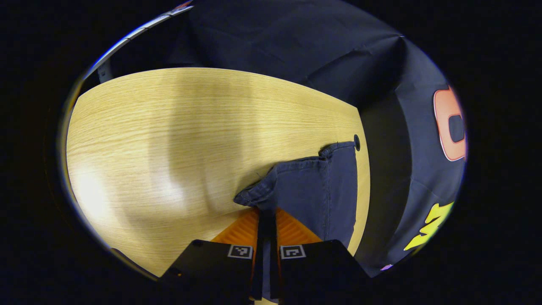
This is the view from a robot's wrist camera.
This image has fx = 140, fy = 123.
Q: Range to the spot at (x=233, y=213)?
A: 12.2 centimetres
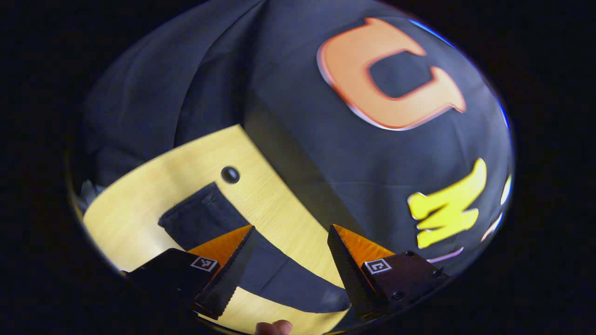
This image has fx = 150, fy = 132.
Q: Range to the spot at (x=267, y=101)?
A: 31.6 centimetres
